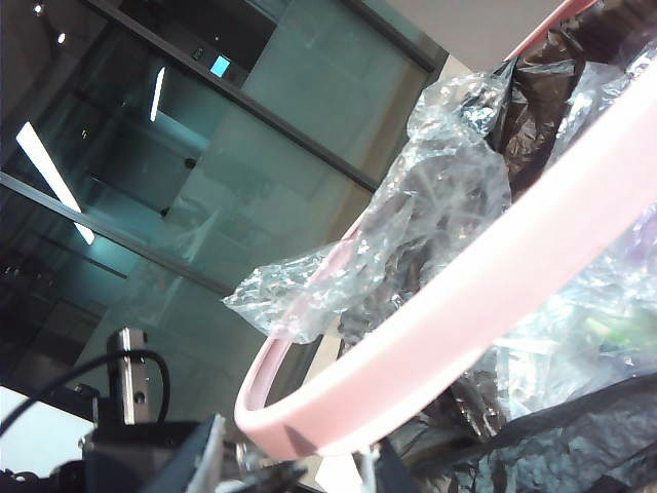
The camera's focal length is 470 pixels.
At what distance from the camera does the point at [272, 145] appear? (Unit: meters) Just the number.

2.93

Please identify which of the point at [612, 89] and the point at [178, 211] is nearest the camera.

point at [612, 89]

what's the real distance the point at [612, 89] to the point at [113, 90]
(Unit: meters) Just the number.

3.18

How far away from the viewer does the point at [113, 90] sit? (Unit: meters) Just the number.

2.86

